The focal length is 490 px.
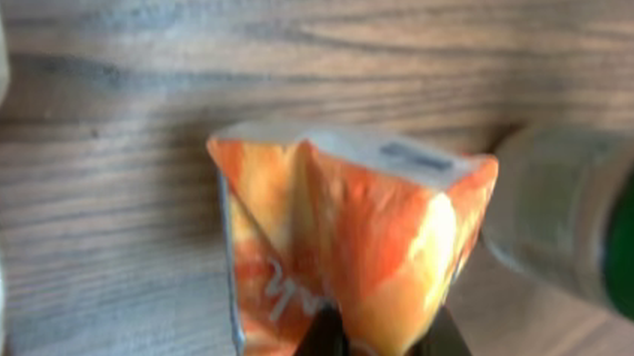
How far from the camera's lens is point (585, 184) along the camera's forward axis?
15.6cm

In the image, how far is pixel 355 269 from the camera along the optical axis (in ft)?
0.26

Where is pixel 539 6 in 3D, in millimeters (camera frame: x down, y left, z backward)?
(-73, -94, -195)

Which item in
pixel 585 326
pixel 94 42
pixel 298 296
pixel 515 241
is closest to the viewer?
pixel 298 296

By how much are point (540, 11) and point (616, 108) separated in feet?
0.26

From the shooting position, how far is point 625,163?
149mm

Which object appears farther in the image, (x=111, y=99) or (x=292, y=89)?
(x=292, y=89)

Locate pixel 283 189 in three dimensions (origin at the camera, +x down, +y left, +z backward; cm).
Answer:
(0.2, 0.6, -9.5)

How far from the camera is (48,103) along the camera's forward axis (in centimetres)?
12.8

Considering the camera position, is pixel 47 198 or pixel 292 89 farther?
pixel 292 89

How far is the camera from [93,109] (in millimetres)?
133

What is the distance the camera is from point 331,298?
0.09 m

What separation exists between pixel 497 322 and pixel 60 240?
0.18m

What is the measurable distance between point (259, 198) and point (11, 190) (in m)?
0.07

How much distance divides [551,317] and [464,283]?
2.90 inches

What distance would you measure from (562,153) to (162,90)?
0.14m

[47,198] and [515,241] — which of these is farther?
[515,241]

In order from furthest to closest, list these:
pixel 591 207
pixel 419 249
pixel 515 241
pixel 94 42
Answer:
pixel 515 241 > pixel 591 207 > pixel 94 42 > pixel 419 249

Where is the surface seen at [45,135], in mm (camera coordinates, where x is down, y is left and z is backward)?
(-11, 68, -129)

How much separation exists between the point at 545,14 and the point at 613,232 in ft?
0.34

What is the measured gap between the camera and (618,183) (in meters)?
0.15

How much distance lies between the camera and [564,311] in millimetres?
249

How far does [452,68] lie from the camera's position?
0.18 m
